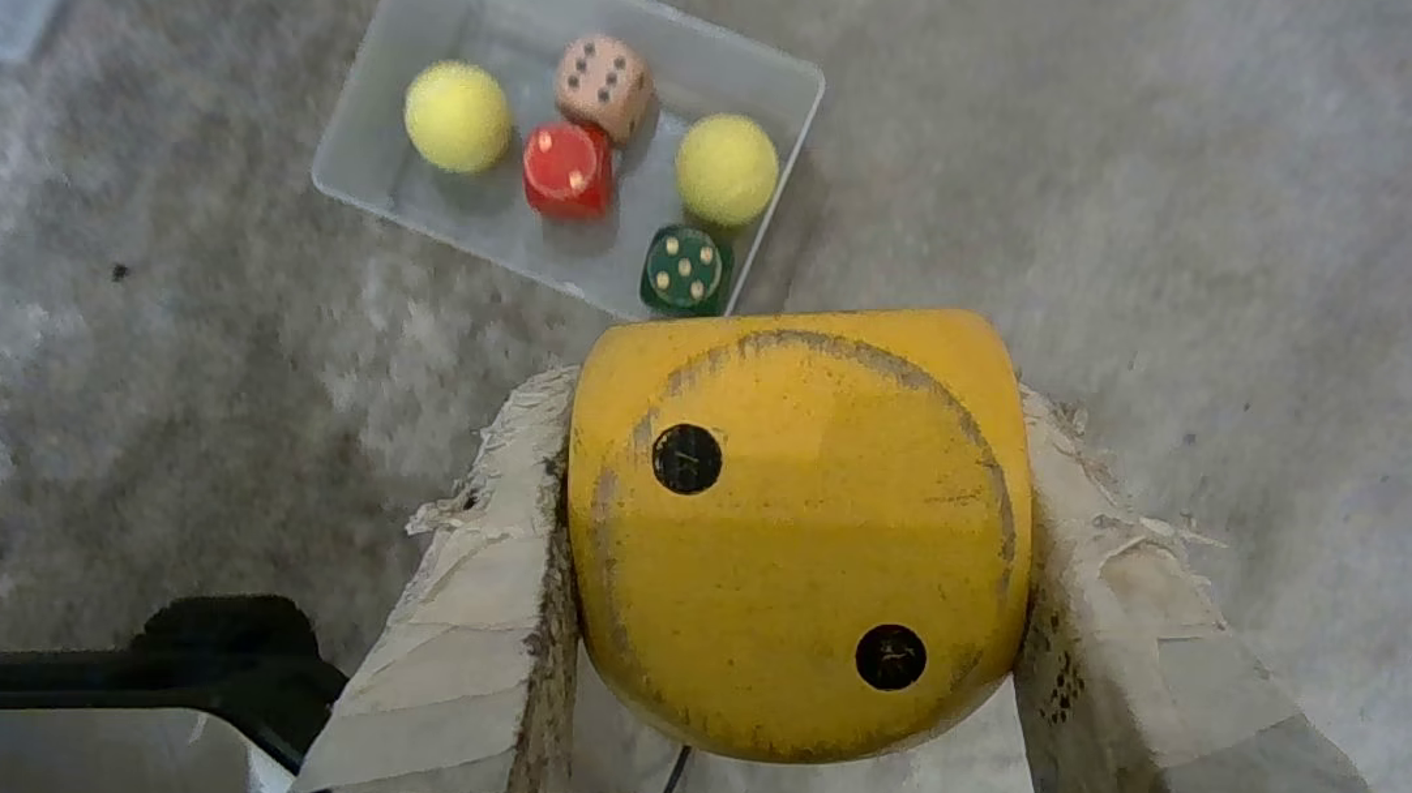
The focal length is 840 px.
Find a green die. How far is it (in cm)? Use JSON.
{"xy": [689, 264], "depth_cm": 50.8}
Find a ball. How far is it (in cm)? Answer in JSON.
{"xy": [724, 159], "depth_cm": 50.2}
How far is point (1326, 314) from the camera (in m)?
0.545
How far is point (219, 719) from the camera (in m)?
0.322
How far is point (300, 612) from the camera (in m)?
0.555
